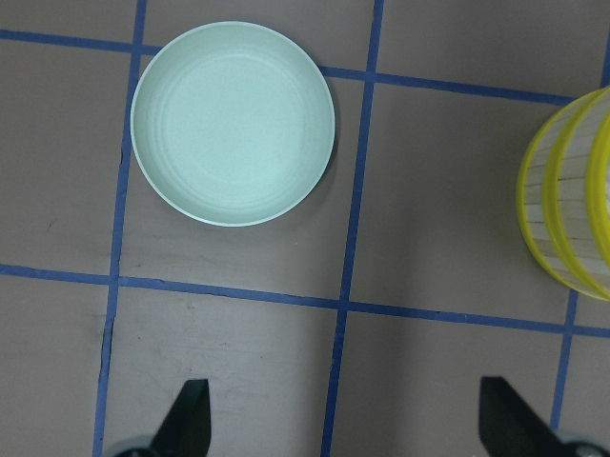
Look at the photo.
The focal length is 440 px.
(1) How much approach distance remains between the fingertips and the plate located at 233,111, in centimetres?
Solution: It's 30.9cm.
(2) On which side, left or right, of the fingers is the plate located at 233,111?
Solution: Left for the plate located at 233,111.
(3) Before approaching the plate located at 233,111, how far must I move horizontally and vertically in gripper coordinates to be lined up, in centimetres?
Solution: Move 8.8cm left and 14.7cm up.
